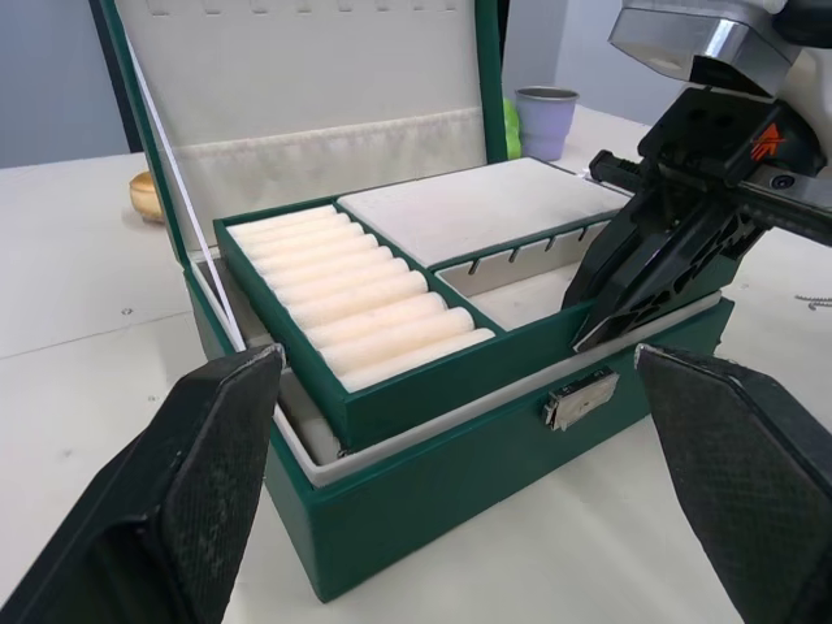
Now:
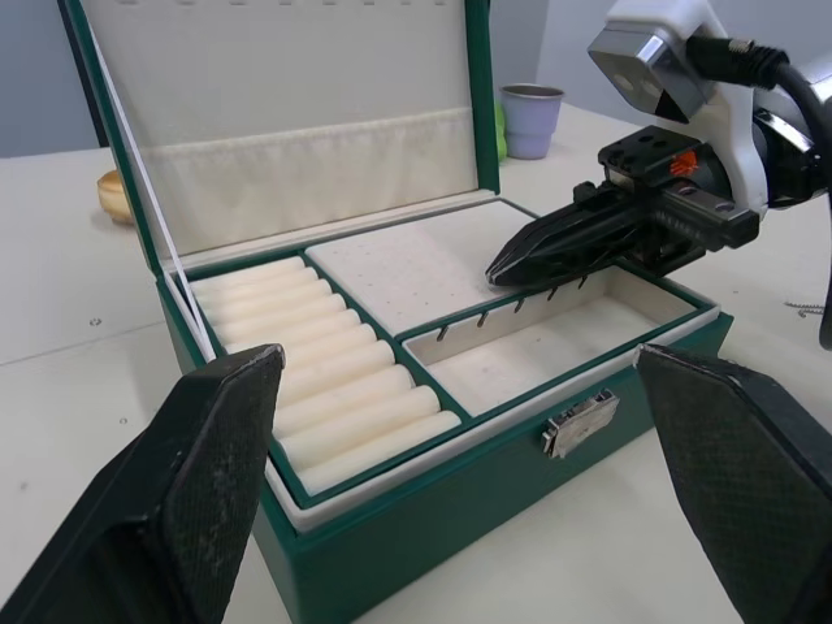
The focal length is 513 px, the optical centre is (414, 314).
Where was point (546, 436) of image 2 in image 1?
[547, 408]
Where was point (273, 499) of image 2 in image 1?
[291, 457]
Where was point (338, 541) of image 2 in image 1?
[350, 496]
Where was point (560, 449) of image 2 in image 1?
[562, 421]
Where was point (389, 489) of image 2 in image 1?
[397, 451]
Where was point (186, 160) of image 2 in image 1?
[212, 158]
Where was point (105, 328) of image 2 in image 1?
[136, 316]
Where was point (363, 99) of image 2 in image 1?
[378, 100]
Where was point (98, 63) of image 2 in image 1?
[134, 68]
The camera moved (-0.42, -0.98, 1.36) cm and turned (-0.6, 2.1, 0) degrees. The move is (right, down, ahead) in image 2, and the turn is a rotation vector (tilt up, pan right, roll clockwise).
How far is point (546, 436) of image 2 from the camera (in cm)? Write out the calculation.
Same point in image 1: (547, 408)
Lens distortion: small
Without the rotation = (547, 408) rotated by (0.6, -2.1, 0) degrees = (527, 402)
Shift in y = 402 - 436 = -34 px
Pixels from centre = 402 - 314 = 88 px
Depth = (focal length × move down - pixels from centre × move ahead) / shift = (513 × (-0.98) - 88 × 1.36) / (-34) = (-502.74 - 119.68) / (-34) = -622.42 / (-34) = 18.3 cm
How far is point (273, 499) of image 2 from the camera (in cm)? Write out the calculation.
Same point in image 1: (291, 457)
Lens distortion: small
Without the rotation = (291, 457) rotated by (0.6, -2.1, 0) degrees = (271, 453)
Shift in y = 453 - 499 = -46 px
Pixels from centre = 453 - 314 = 139 px
Depth = (focal length × move down - pixels from centre × move ahead) / shift = (513 × (-0.98) - 139 × 1.36) / (-46) = (-502.74 - 189.04) / (-46) = -691.78 / (-46) = 15.0 cm
